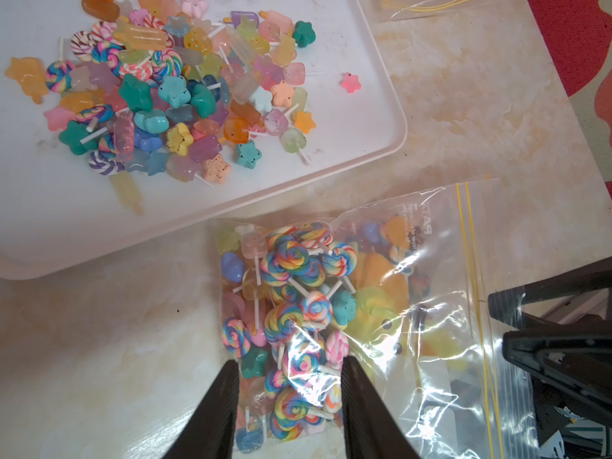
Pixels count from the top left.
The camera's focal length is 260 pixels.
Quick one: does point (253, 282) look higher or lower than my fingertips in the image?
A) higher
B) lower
A)

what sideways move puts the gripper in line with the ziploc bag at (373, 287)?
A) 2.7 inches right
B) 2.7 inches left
A)

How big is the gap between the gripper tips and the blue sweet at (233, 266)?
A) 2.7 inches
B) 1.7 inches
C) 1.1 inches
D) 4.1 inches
D)

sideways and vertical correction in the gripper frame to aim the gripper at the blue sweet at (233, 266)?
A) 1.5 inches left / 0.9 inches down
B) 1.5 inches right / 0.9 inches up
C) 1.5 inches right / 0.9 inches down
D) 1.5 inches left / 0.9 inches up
A)

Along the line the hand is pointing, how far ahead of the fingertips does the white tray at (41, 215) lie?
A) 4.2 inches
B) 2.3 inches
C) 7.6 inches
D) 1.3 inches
A)

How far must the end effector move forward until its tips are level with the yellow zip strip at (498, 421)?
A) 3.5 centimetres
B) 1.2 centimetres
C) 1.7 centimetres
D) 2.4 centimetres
A)

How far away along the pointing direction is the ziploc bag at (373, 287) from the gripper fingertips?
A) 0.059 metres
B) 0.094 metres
B)

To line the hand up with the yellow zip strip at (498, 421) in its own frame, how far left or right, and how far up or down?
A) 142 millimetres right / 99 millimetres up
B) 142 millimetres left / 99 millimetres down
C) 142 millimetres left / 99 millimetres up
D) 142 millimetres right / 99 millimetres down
D)

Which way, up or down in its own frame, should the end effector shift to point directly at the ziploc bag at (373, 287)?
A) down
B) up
A)

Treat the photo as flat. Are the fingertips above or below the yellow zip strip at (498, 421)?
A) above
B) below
A)

